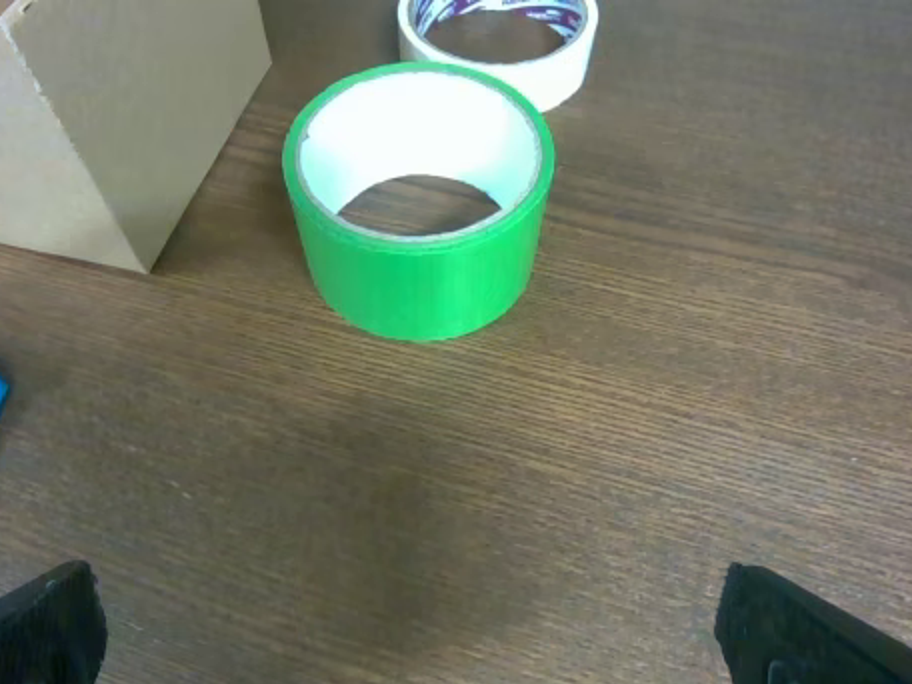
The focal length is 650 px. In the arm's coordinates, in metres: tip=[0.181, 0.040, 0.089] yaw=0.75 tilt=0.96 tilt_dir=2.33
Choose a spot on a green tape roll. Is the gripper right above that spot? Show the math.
Green tape roll: pixel (423, 201)
Going straight down, the gripper lands at: (421, 664)
Offset right in the picture ≈ -0.001 m
Offset up in the picture ≈ 0.175 m
Picture right, in the arm's axes = (cos(yaw), sin(yaw)) = (cos(0.75), sin(0.75)) = (0.732, 0.682)
Picture up, in the arm's axes = (-sin(yaw), cos(yaw)) = (-0.682, 0.732)
Move = offset right * picture right + offset up * picture up = -0.001 * (0.732, 0.682) + 0.175 * (-0.682, 0.732) = (-0.120, 0.127) m
New position = tip + move = (0.181, 0.040) + (-0.120, 0.127) = (0.061, 0.167) m
Length of the move = sqrt((-0.120)^2 + 0.127^2) = 0.175 m
Lined up (within 0.02 m)? 0.175 >= 0.02, so no
